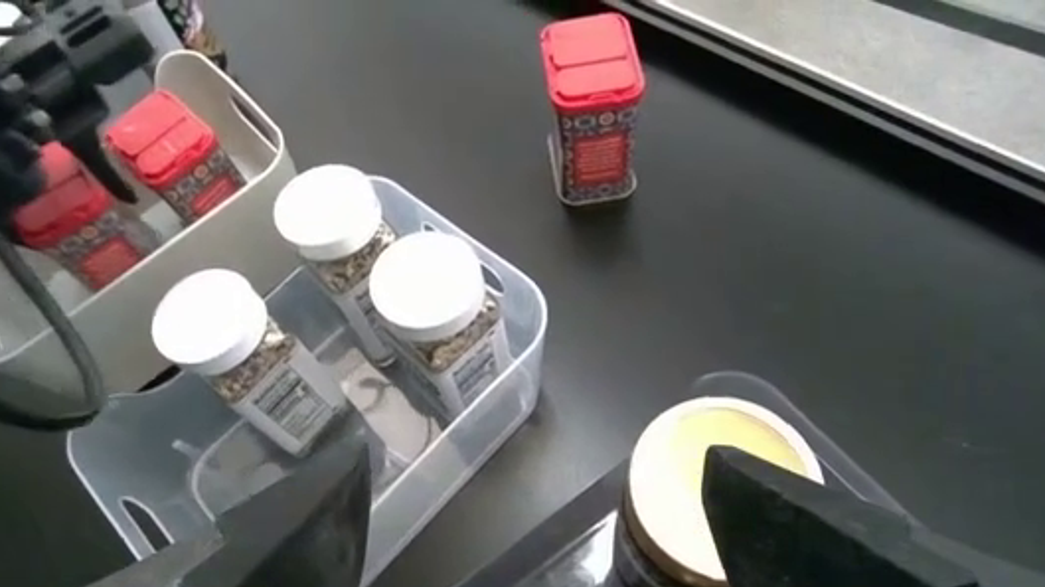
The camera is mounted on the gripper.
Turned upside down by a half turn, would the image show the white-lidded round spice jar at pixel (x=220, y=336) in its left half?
No.
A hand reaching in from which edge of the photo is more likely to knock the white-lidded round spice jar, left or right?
Left.
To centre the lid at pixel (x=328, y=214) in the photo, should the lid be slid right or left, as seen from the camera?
Right.
